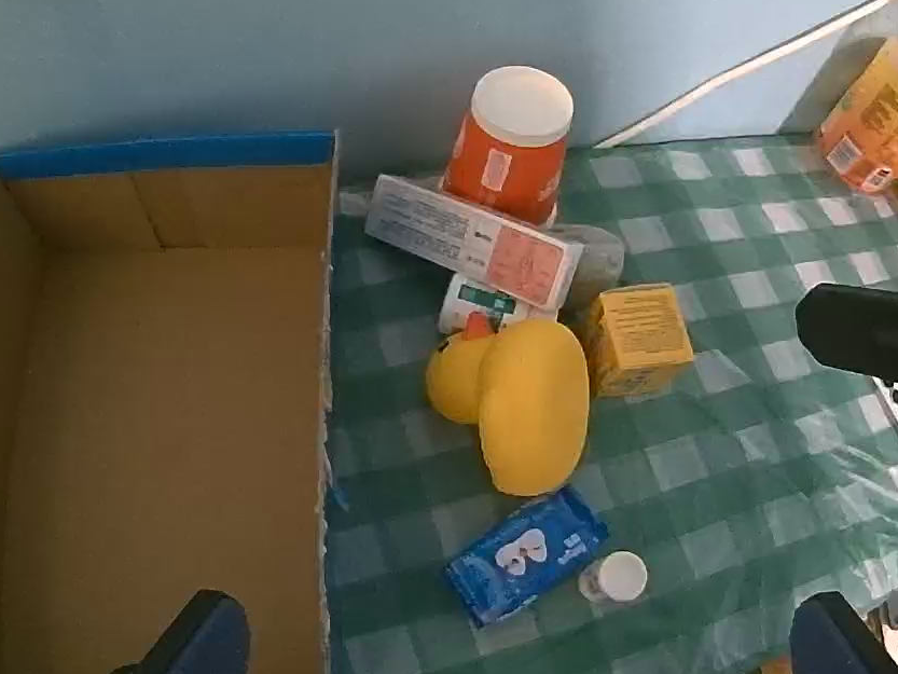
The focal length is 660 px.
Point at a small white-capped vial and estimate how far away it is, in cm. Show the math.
Pixel: (617, 577)
Edge pixels: (580, 578), (647, 578)
Span in pixels = 647 - 580 = 67 px
Actual span ≈ 3.6 cm
Distance = focal length × actual span / span in pixels = 660 × 3.6 / 67 = 35.5 cm
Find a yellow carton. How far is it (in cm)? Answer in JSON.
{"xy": [637, 338], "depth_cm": 35.1}
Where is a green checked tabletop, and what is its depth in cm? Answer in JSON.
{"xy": [736, 367], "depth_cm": 41.3}
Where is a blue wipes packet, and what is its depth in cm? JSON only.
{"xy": [526, 556], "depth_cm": 33.2}
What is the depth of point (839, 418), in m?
0.414
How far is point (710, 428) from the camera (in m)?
0.398
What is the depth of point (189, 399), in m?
0.348
